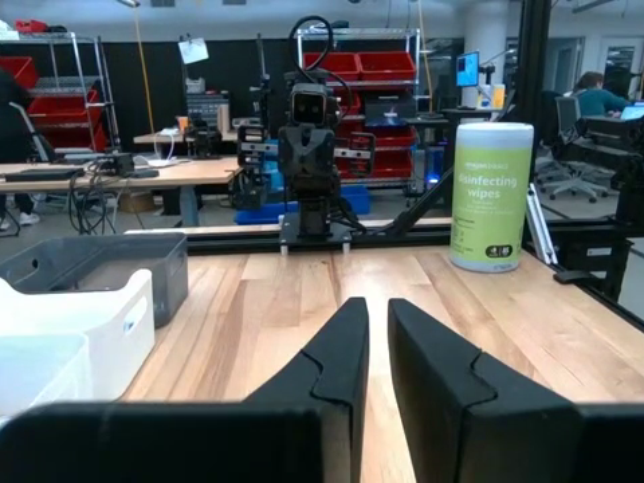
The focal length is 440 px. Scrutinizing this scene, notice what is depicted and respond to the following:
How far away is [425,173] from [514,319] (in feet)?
13.408

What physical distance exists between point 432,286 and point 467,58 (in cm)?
390.6

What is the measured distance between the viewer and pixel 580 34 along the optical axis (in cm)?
475.9

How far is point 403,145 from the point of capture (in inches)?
177.63

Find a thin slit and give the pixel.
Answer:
[374,315]

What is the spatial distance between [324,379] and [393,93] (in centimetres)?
479.9

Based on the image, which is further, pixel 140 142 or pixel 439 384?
pixel 140 142

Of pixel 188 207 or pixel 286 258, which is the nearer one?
pixel 286 258

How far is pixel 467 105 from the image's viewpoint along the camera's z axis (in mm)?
4081

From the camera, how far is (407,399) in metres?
0.087

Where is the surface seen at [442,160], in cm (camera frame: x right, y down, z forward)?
(119.0, -80.4, 426.6)

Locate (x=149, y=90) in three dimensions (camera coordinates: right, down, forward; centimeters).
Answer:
(-188.4, -165.1, 481.9)

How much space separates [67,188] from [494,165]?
6.418 feet

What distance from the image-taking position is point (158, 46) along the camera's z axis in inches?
187.46

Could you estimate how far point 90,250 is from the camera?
2.080 ft

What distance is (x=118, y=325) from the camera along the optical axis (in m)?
0.390

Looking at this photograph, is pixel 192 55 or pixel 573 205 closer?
pixel 573 205

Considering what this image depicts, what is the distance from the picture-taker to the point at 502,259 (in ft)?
2.082
